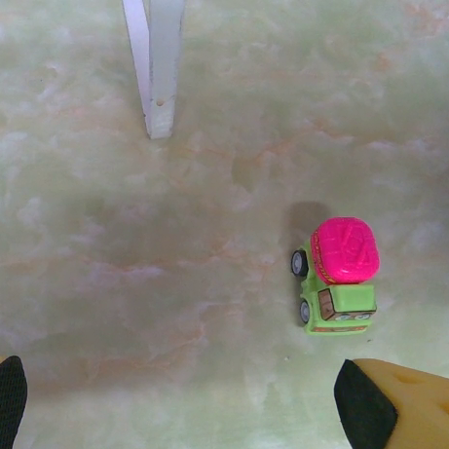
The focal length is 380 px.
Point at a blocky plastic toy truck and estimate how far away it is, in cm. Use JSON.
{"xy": [336, 262], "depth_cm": 16.2}
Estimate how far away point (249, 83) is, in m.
0.220
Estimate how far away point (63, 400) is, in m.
0.168
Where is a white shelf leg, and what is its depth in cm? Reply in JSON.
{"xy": [156, 43], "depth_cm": 13.7}
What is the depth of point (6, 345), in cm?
17.2
